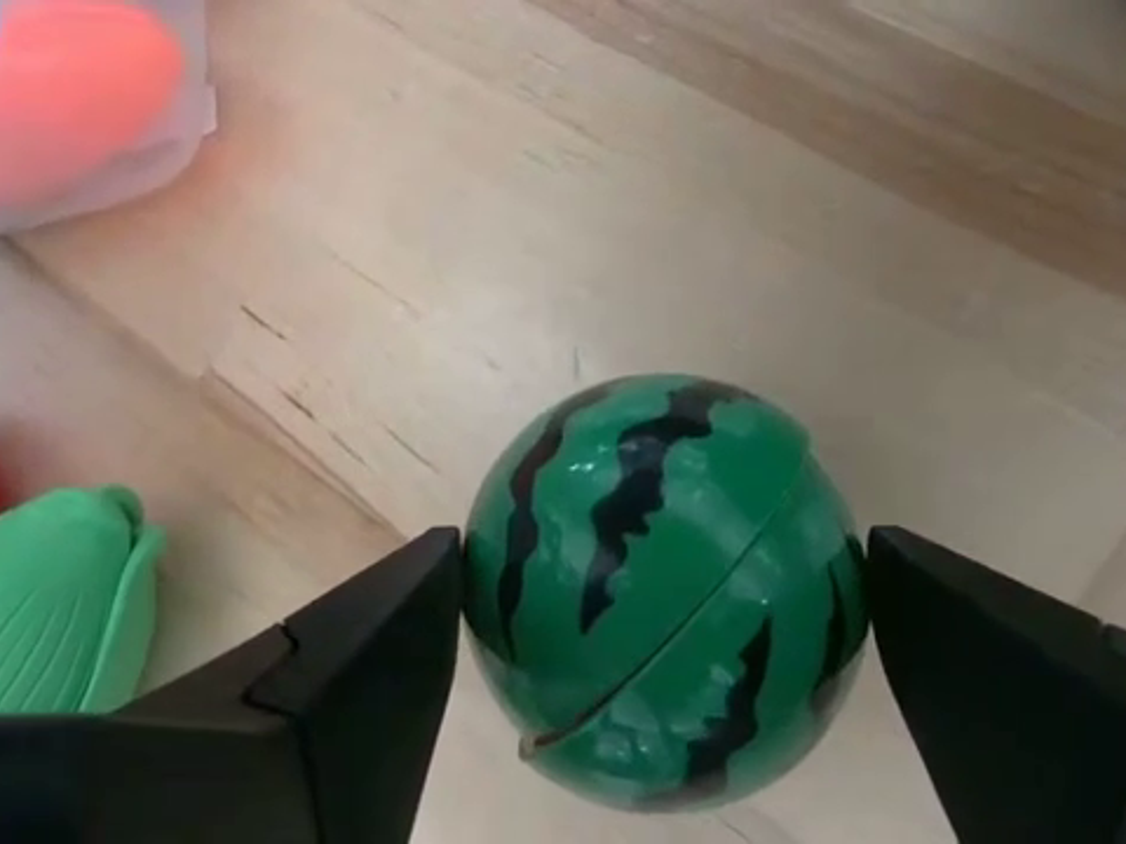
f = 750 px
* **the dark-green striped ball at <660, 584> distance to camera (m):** 0.09
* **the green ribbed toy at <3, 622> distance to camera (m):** 0.14
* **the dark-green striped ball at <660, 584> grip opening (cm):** 5
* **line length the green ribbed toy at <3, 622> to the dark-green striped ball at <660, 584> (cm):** 14
